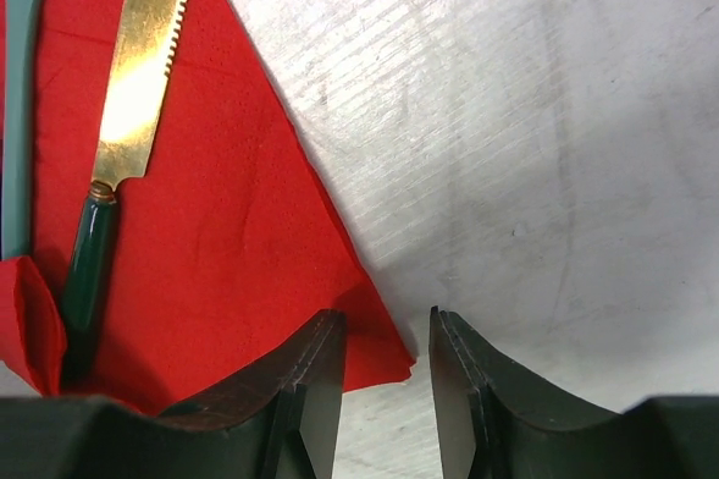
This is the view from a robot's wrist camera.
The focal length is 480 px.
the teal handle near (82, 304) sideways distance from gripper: Left: 103 millimeters.
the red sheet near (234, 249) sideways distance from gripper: Left: 46 millimeters.
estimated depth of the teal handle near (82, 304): 165 millimeters.
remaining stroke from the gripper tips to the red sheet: 19 millimeters.
